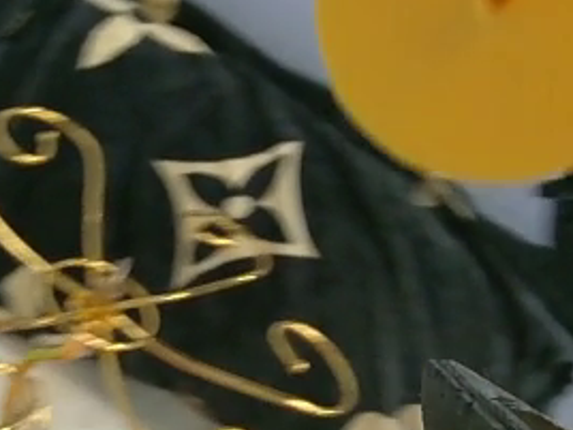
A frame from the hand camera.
depth at the spot at pixel [482, 31] (m) = 0.175
distance between the spot at pixel [482, 31] and the spot at pixel [435, 426] (m) = 0.081
sensor-to-spot at pixel [169, 101] distance (m) = 0.732
est. distance the spot at pixel [169, 101] to the spot at pixel [270, 225] (m) = 0.140
further back: the spot at pixel [426, 97] or the spot at pixel [78, 63] = spot at pixel [78, 63]
3D dist the spot at pixel [238, 238] to the spot at pixel [426, 97] (m) = 0.536
camera range to the spot at pixel [435, 426] (m) = 0.140
the spot at pixel [238, 238] distance from lens (m) = 0.712
